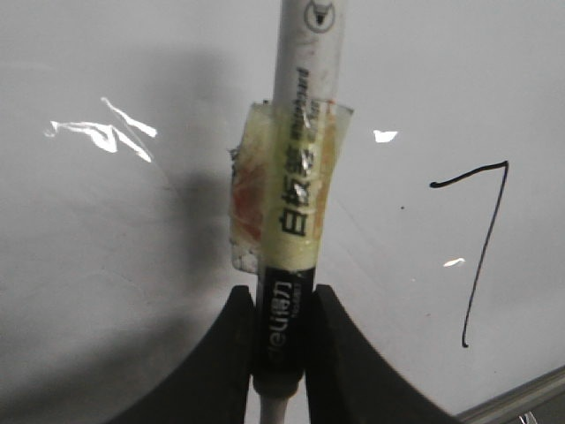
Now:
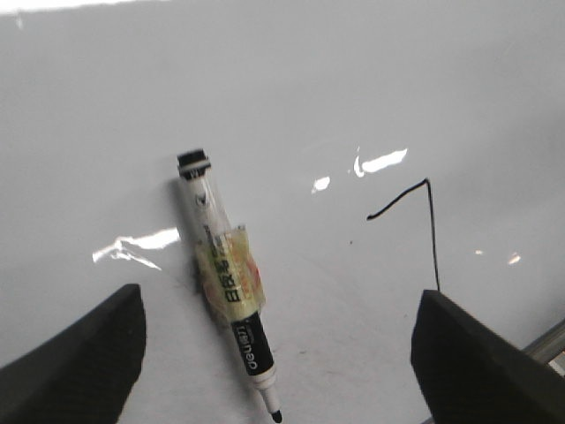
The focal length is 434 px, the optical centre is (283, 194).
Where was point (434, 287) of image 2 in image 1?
[469, 291]
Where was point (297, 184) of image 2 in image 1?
[368, 108]
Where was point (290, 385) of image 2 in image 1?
hidden
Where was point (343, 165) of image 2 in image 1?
[429, 105]
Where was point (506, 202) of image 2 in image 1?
out of view
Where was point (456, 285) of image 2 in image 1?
[489, 296]
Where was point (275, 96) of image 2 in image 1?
out of view
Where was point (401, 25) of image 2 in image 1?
out of view
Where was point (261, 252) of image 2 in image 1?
hidden
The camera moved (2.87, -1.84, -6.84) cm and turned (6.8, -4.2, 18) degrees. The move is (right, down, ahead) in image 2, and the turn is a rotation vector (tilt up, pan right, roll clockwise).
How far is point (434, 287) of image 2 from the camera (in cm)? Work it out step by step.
In image 1: (469, 291)
Lens distortion: small
Corrected for the turn = (469, 291) rotated by (-6.8, 4.2, -18) degrees = (544, 278)
Parallax in x = 544 - 434 = 110 px
Pixels from centre = 544 - 283 = 261 px
Depth = (focal length × move right - pixels from centre × move ahead) / parallax = (434 × 2.87 - 261 × (-6.84)) / 110 = (1245.58 - (-1785.24)) / 110 = 3030.82 / 110 = 27.6 cm
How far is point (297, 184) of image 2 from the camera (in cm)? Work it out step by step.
In image 1: (368, 108)
Lens distortion: small
Corrected for the turn = (368, 108) rotated by (-6.8, 4.2, -18) degrees = (376, 132)
Parallax in x = 376 - 297 = 79 px
Pixels from centre = 376 - 283 = 93 px
Depth = (focal length × move right - pixels from centre × move ahead) / parallax = (434 × 2.87 - 93 × (-6.84)) / 79 = (1245.58 - (-636.12)) / 79 = 1881.7 / 79 = 23.8 cm
